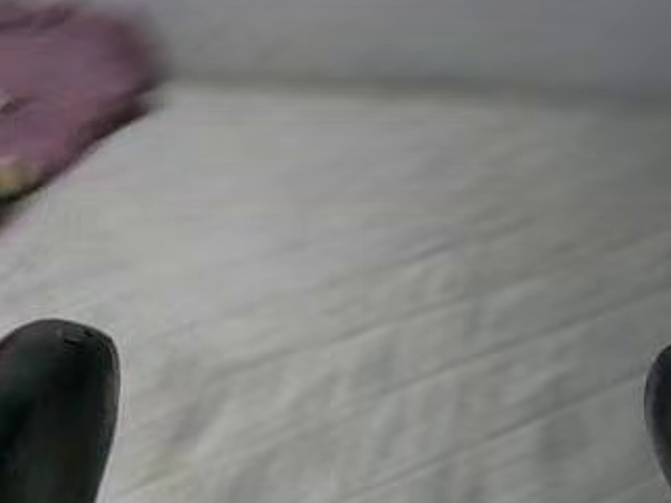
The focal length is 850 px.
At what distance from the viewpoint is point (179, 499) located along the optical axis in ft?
2.038

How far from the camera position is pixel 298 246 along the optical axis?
97.8cm

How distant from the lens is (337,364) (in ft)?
2.528

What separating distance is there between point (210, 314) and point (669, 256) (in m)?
0.506

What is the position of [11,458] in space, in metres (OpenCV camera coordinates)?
(-0.027, 0.017, 0.070)

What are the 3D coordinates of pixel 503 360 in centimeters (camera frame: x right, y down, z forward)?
(15.4, 10.1, 77.2)

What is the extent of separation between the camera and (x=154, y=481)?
0.641 m

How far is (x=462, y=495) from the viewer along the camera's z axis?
619mm

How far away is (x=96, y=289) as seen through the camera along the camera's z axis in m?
0.904

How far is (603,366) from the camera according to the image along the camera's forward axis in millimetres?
761

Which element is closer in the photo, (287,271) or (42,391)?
(42,391)

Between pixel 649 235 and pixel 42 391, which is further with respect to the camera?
pixel 649 235

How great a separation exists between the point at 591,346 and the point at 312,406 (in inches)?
10.75

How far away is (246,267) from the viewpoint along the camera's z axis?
0.935 metres

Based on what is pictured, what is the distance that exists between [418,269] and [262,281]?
0.553 feet

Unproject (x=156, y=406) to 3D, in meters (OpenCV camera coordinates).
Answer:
(-0.154, 0.134, 0.724)

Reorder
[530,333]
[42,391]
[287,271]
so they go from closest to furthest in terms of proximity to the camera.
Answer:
[42,391] → [530,333] → [287,271]

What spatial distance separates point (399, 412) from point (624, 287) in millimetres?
318

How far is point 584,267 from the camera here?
919 mm

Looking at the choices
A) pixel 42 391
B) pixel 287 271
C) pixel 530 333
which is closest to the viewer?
pixel 42 391

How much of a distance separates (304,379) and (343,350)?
57 mm
